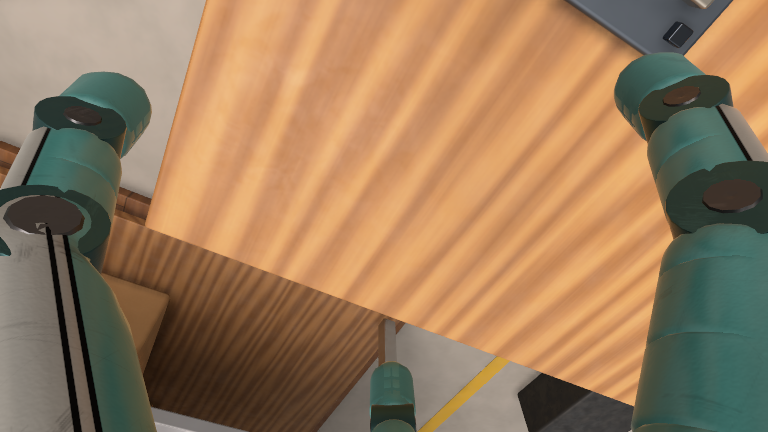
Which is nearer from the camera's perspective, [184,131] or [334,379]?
[184,131]

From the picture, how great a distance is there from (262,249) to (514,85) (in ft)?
1.09

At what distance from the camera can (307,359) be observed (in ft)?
5.57

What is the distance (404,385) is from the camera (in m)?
0.17

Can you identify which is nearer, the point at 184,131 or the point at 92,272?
the point at 92,272

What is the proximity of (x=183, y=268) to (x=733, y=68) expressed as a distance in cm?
147.5

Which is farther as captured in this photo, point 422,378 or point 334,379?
point 422,378

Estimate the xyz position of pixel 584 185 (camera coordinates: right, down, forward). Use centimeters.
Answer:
(22.0, -3.3, 46.0)

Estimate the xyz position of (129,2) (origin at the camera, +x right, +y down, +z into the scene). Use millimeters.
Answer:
(-637, -534, 1049)

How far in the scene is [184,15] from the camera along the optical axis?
1.07m

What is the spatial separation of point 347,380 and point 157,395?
0.83 m

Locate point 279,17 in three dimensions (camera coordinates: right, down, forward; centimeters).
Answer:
(-9.0, -17.1, 36.2)

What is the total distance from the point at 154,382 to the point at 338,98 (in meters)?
1.84

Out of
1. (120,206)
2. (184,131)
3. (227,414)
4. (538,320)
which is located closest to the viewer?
(184,131)

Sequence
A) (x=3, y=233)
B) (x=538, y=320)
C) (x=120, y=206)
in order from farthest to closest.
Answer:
(x=120, y=206), (x=538, y=320), (x=3, y=233)

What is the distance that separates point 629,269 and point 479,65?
334 millimetres

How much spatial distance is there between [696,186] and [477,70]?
344 mm

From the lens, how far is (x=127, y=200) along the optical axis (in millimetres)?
1323

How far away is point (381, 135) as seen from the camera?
0.42 metres

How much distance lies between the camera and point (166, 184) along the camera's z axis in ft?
1.48

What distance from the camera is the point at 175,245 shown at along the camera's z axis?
4.489 ft

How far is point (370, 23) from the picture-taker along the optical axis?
36.6cm

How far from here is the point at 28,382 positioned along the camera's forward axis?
0.166ft
